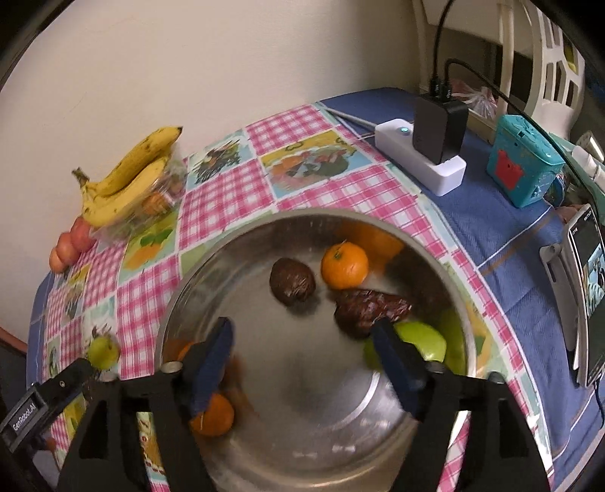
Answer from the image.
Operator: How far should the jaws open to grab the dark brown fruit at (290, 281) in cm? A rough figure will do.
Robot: Best guess: 3 cm.
